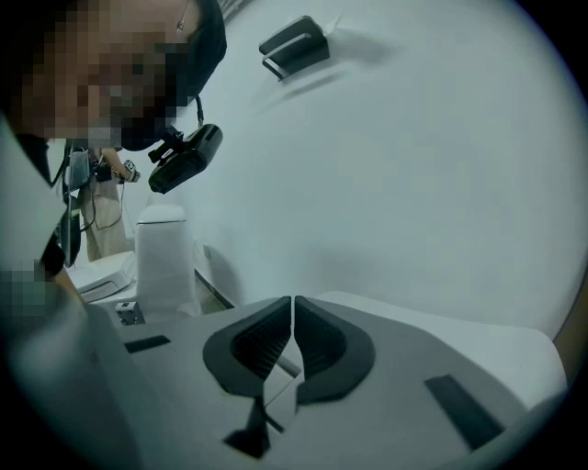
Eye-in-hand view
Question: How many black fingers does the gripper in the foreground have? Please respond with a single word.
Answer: Two

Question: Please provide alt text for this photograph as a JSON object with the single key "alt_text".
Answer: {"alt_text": "Wide-angle view past a gripper with black fingers towards a white wall with a black fixture, with a person whose face is pixelated leaning in from the left."}

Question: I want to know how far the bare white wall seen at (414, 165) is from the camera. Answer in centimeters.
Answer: around 15.9 cm

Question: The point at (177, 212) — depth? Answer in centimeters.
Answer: around 39.1 cm

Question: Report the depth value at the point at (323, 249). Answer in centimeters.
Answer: around 28.1 cm

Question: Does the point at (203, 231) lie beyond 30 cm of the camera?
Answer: yes

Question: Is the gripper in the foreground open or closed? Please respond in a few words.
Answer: The gripper is closed.

